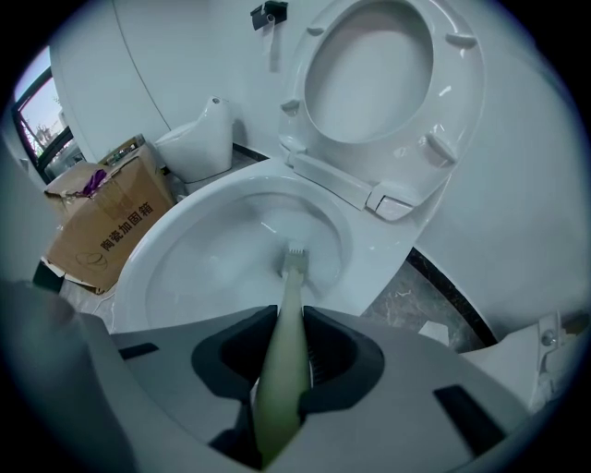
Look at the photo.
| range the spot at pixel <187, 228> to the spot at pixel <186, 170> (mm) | 1085 |
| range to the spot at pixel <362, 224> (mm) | 211 |
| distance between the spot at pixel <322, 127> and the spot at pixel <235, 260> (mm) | 363 |
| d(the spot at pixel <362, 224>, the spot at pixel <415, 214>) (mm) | 118 |
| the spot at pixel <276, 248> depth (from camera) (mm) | 412 |
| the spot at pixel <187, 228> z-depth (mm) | 244 |
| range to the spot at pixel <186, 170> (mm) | 913 |
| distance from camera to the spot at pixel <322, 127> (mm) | 224 |
